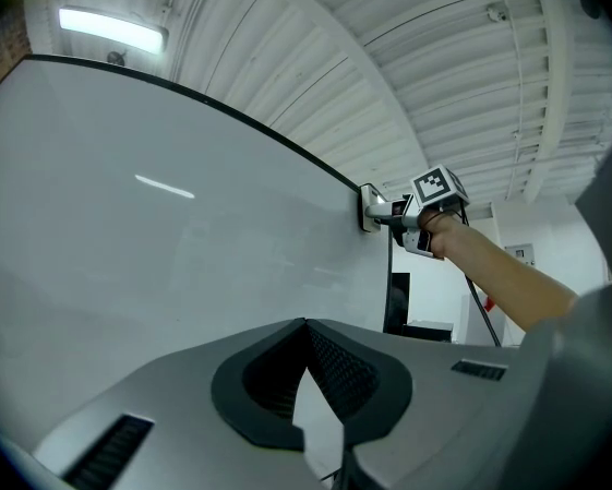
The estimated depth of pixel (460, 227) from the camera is 8 in.
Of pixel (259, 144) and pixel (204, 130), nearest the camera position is pixel (204, 130).
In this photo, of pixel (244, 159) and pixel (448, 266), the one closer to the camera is pixel (244, 159).
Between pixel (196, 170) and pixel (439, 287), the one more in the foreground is pixel (196, 170).
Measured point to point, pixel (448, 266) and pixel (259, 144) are 126 in apart.
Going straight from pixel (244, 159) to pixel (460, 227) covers 15 in.
